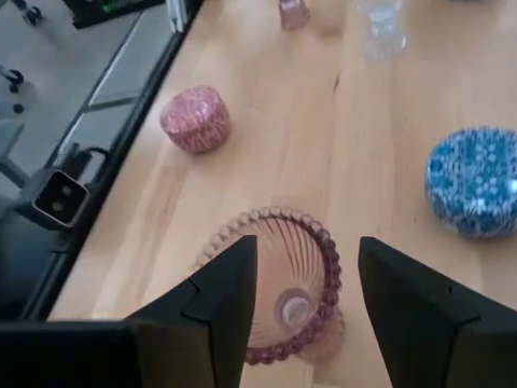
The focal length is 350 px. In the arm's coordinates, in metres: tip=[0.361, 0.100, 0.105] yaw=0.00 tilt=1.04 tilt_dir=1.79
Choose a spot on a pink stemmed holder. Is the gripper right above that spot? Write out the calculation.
Pink stemmed holder: at (296, 291)
Going straight down, the gripper lands at: (336, 288)
Offset right in the picture ≈ -0.023 m
Offset up in the picture ≈ 0.009 m
Picture right, in the arm's axes = (cos(yaw), sin(yaw)) = (cos(0.00), sin(0.00)) = (1.000, 0.000)
Picture up, in the arm's axes = (-sin(yaw), cos(yaw)) = (0.000, 1.000)
Move = offset right × picture right + offset up × picture up = -0.023 × (1.000, 0.000) + 0.009 × (0.000, 1.000) = (-0.023, 0.009) m
Target = tip + move = (0.361, 0.100) + (-0.023, 0.009) = (0.338, 0.109) m
Length of the move = √((-0.023)² + 0.009²) = 0.025 m
Lined up (within 0.02 m)? 0.025 ≥ 0.02, so no
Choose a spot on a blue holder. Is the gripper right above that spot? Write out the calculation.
Blue holder: at (488, 166)
Going straight down, the gripper lands at: (336, 288)
Offset right in the picture ≈ 0.083 m
Offset up in the picture ≈ 0.078 m
Picture right, in the arm's axes = (cos(yaw), sin(yaw)) = (cos(0.00), sin(0.00)) = (1.000, 0.000)
Picture up, in the arm's axes = (-sin(yaw), cos(yaw)) = (0.000, 1.000)
Move = offset right × picture right + offset up × picture up = 0.083 × (1.000, 0.000) + 0.078 × (0.000, 1.000) = (0.083, 0.078) m
Target = tip + move = (0.361, 0.100) + (0.083, 0.078) = (0.444, 0.178) m
Length of the move = √(0.083² + 0.078²) = 0.114 m
Lined up (within 0.02 m)? 0.114 ≥ 0.02, so no
